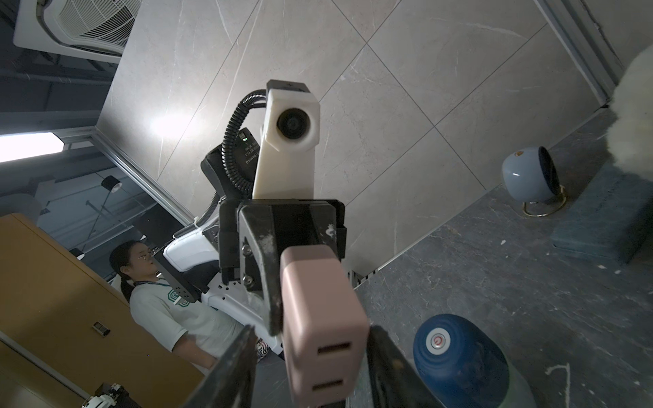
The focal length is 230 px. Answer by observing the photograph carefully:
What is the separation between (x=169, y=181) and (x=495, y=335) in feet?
3.053

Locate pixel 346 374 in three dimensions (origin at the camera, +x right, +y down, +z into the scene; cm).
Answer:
(1.2, 5.8, 8.4)

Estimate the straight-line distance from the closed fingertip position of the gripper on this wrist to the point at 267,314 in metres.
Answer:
0.023

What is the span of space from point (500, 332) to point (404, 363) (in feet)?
1.211

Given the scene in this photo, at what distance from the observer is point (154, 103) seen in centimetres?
70.8

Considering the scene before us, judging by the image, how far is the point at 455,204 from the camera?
0.636 m

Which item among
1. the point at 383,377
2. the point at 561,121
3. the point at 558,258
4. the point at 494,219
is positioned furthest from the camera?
the point at 561,121

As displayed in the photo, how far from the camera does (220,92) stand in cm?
65.4

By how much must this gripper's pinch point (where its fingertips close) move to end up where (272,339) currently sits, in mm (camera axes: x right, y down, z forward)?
(-80, 186, 333)

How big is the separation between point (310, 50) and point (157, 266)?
0.564m

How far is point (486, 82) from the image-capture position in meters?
0.530

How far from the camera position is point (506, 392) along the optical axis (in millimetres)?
202

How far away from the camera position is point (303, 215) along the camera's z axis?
0.167 meters

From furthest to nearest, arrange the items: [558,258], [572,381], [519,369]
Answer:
[558,258] > [519,369] > [572,381]

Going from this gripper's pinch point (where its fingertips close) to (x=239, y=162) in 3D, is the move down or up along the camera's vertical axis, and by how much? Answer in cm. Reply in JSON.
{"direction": "up", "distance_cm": 8.9}

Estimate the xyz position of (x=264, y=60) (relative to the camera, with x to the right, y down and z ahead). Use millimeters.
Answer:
(-131, -354, 601)

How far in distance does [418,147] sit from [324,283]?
1.988 feet

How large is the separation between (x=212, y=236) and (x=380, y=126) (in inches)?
19.14

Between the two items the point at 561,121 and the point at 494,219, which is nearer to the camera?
the point at 494,219

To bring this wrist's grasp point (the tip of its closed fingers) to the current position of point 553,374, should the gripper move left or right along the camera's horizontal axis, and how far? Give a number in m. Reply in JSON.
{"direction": "right", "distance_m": 0.269}

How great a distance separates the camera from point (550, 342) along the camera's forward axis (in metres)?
0.277

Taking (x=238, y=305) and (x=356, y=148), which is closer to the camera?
(x=238, y=305)

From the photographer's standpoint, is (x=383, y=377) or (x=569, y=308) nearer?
(x=383, y=377)

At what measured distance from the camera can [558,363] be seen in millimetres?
259

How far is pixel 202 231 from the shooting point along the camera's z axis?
33.0cm

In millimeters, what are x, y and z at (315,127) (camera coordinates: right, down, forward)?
(1, -47, 149)

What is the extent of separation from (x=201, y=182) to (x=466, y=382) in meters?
0.794
